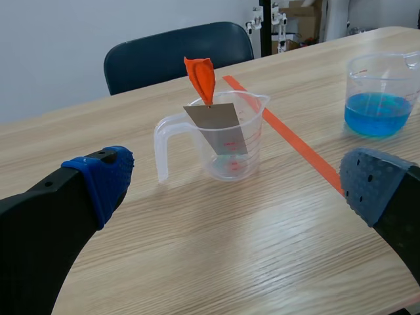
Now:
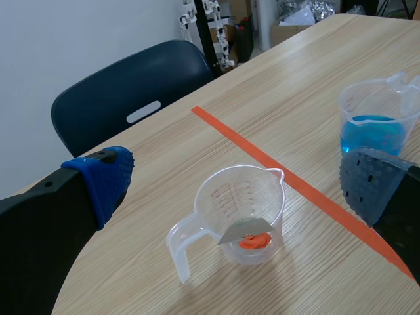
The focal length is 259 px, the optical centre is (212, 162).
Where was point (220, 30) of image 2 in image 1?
[281, 42]
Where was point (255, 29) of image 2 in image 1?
hidden
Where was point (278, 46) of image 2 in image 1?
[325, 43]
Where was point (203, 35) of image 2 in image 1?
[264, 42]
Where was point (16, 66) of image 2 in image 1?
[93, 27]
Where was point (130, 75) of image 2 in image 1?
[180, 43]
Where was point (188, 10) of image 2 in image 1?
[255, 17]
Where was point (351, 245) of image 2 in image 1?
[320, 186]
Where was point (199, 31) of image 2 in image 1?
[261, 38]
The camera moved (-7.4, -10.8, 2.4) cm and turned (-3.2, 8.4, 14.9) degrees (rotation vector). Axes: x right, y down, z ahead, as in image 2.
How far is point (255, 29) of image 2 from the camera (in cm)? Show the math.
Same point in image 1: hidden, so can't triangulate
Depth by eye ≈ 245.2 cm
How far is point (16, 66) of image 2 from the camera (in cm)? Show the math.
Same point in image 1: (93, 27)
Lens distortion: small
Corrected for the turn = (93, 27) rotated by (3.2, -8.4, -14.9) degrees = (1, 39)
Disparity in y = 39 − 66 = -27 px
Pixels from centre = 39 − 162 = -123 px
Depth = (focal length × move down − pixels from centre × move ahead) / disparity = (259 × (-10.8) − (-123) × 2.4) / (-27) = (-2797.2 − (-295.2)) / (-27) = -2502 / (-27) = 92.7 cm
